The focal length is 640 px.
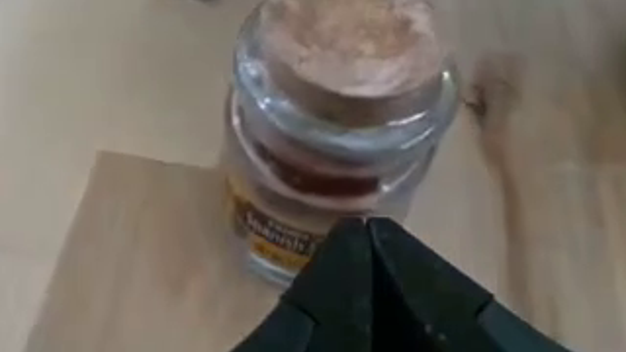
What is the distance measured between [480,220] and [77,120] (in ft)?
0.332

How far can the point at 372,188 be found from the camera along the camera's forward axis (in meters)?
0.112

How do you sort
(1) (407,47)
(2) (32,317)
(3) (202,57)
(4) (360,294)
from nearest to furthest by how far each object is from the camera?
(4) (360,294) < (1) (407,47) < (2) (32,317) < (3) (202,57)

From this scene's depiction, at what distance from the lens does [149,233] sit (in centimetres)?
14.0

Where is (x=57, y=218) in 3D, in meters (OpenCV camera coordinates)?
(-0.056, 0.009, 0.139)

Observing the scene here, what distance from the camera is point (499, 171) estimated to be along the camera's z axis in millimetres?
165

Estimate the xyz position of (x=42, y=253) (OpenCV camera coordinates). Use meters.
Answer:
(-0.057, 0.016, 0.134)

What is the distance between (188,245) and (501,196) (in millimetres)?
78

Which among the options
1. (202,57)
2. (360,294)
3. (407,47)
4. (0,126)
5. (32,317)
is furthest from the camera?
(202,57)

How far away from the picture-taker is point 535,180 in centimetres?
16.5

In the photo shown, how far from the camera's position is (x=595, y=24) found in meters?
0.204

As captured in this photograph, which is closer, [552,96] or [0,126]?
[0,126]

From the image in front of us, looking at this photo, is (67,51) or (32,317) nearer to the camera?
(32,317)

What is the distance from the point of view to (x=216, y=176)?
15.1cm

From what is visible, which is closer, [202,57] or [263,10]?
[263,10]

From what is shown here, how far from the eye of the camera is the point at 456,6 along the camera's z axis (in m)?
0.197

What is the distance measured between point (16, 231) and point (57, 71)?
0.151 ft

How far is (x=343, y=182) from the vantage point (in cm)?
11.0

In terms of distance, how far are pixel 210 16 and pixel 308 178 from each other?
8.8 cm

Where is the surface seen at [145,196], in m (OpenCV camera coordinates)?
(-0.038, 0.005, 0.145)

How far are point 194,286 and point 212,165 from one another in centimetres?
3.1

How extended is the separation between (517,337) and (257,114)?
57 millimetres

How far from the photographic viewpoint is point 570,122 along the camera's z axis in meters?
0.178
